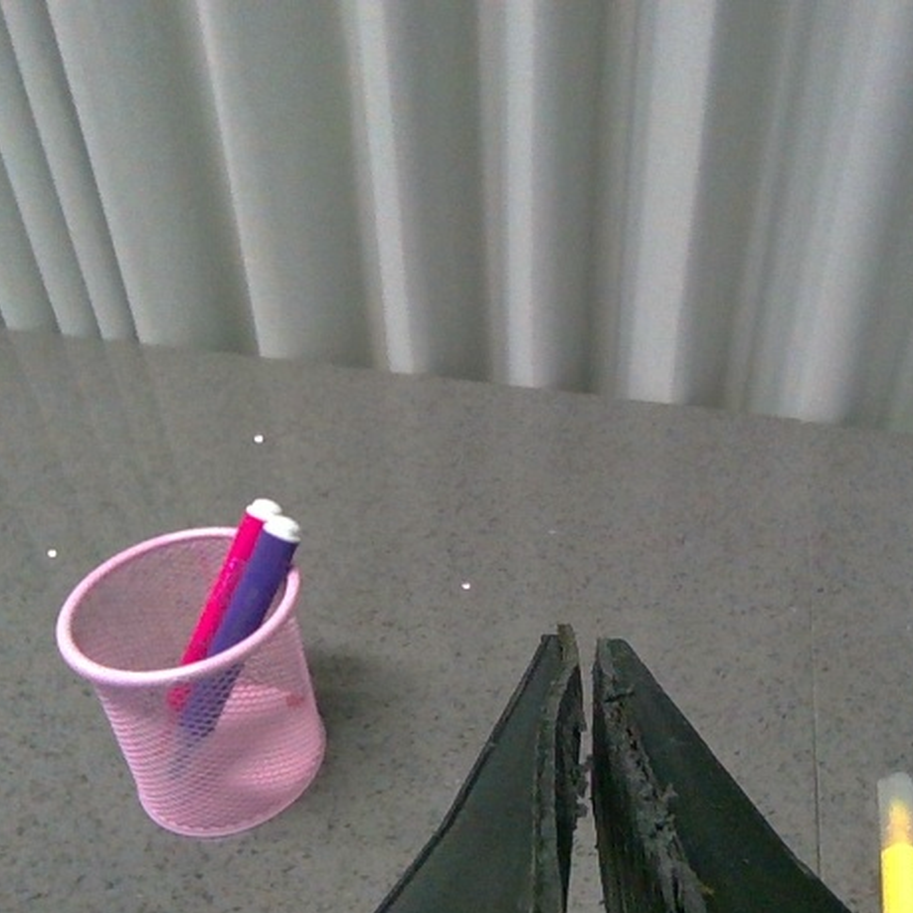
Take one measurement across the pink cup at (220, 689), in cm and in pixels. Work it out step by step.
Actual span ~ 12.5 cm
Edge pixels: (142, 543), (284, 808)
Span in pixels = sqrt((284 - 142)**2 + (808 - 543)**2) = 301 px
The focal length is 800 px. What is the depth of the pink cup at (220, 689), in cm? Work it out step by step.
Depth = focal length * actual span / span in pixels = 800 * 12.5 / 301 = 33.2 cm
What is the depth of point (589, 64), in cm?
58.0
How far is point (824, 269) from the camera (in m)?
0.593
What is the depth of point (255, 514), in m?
0.314
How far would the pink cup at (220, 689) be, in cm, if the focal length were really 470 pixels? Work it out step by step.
Depth = focal length * actual span / span in pixels = 470 * 12.5 / 301 = 19.5 cm
